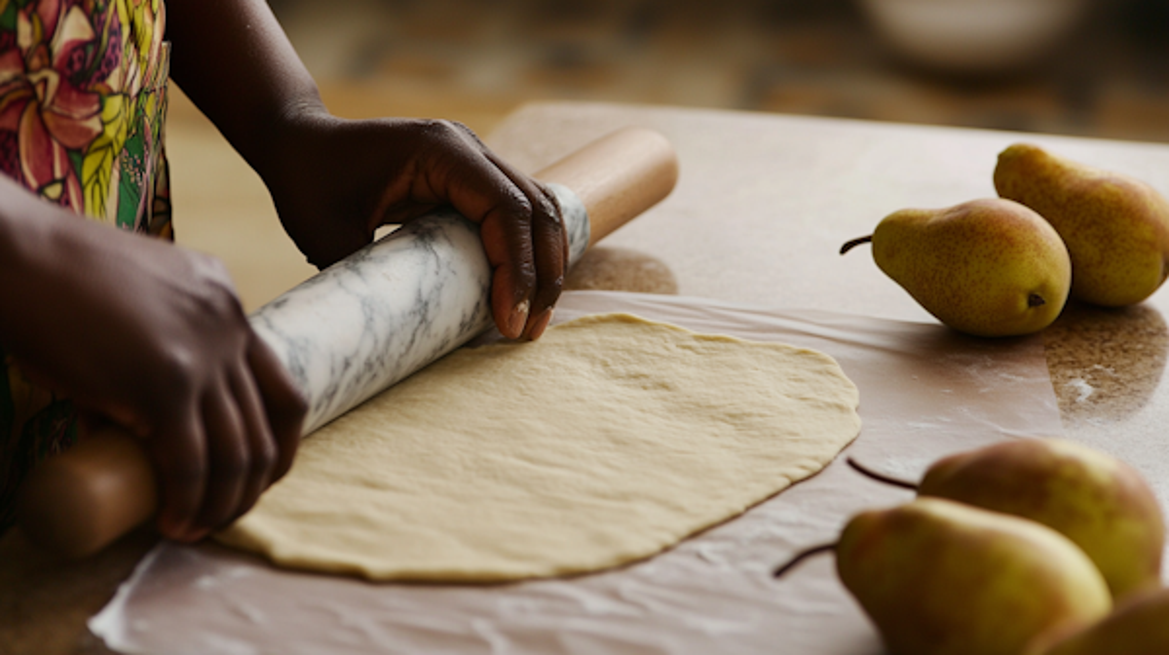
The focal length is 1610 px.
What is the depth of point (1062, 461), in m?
0.659
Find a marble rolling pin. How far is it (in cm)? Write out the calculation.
Pixel: (357, 334)
Edges: (24, 527), (667, 141)
Size in pixels = sqrt((667 - 24)^2 + (527 - 141)^2) = 750 px
Actual size ≈ 39.0 cm
Distance from the camera = focal length * actual size / size in pixels = 1610 * 39.0 / 750 = 83.7 cm
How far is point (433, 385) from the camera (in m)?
0.869
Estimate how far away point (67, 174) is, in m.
0.791
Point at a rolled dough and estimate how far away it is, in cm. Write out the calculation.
Pixel: (552, 455)
Edges: (219, 537), (856, 390)
Size in pixels = sqrt((856 - 219)^2 + (537 - 390)^2) = 654 px
Actual size ≈ 32.2 cm
Distance from the camera = focal length * actual size / size in pixels = 1610 * 32.2 / 654 = 79.3 cm
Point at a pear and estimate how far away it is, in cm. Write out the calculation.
Pixel: (1064, 501)
Edges: (943, 459), (1164, 544)
Size in pixels = sqrt((1164 - 943)^2 + (544 - 459)^2) = 237 px
Actual size ≈ 9.6 cm
Distance from the camera = focal length * actual size / size in pixels = 1610 * 9.6 / 237 = 65.2 cm
